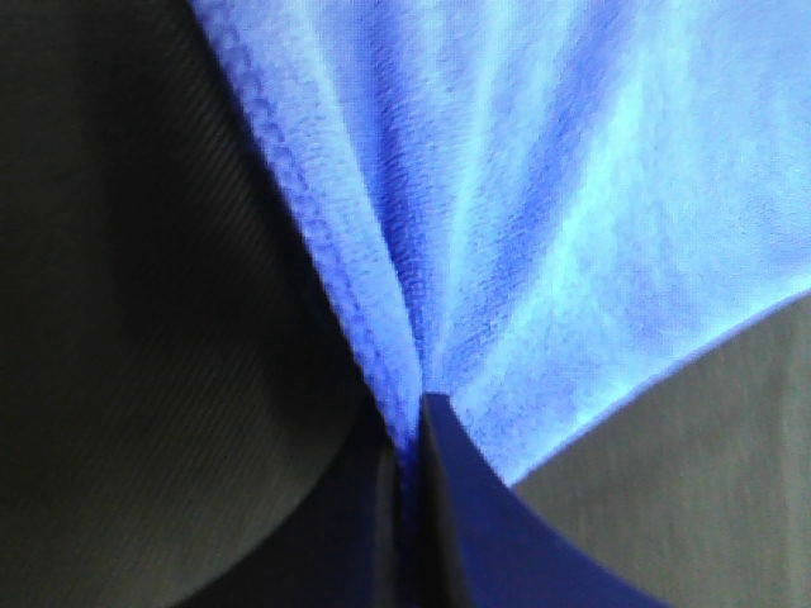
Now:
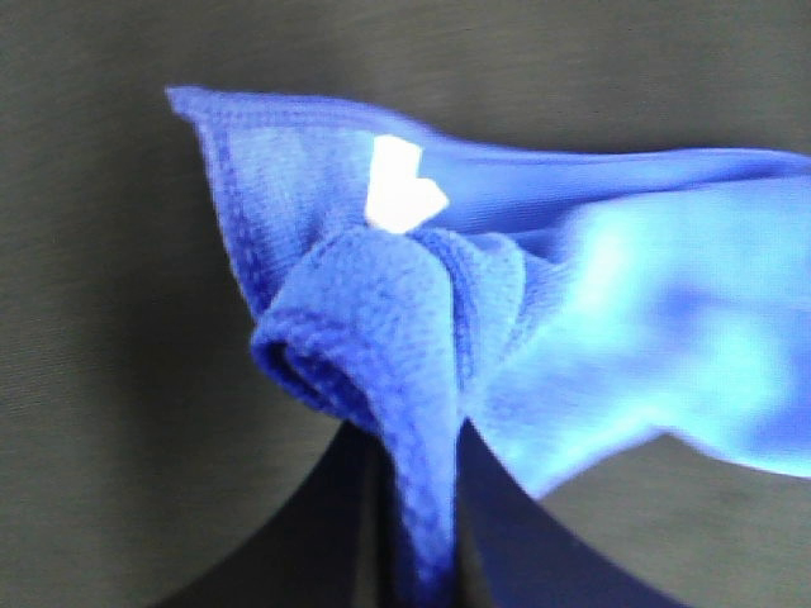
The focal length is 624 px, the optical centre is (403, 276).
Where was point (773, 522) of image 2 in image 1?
[804, 396]
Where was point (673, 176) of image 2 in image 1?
out of view
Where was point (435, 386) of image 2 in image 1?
moved
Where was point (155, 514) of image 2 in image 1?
out of view
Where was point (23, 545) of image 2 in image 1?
out of view
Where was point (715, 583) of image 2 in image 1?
[749, 481]
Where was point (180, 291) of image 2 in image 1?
out of view
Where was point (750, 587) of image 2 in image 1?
[782, 479]
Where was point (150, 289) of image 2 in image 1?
out of view
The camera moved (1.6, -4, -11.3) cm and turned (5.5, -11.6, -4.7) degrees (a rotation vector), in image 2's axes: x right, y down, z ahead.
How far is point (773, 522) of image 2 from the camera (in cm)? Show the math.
Same point in image 1: (804, 396)
Lens distortion: small
Without the rotation = (804, 396) rotated by (-5.5, 11.6, 4.7) degrees = (1012, 533)
Parallax in x = 1012 - 773 = 239 px
Pixels from centre = 1012 - 403 = 609 px
Depth = (focal length * move right - pixels from centre * move ahead) / parallax = (624 * 1.6 - 609 * (-11.3)) / 239 = (998.4 - (-6881.7)) / 239 = 7880.1 / 239 = 33.0 cm
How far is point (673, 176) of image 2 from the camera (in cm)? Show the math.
Same point in image 1: out of view, so can't triangulate
Depth by eye ~ 29.0 cm
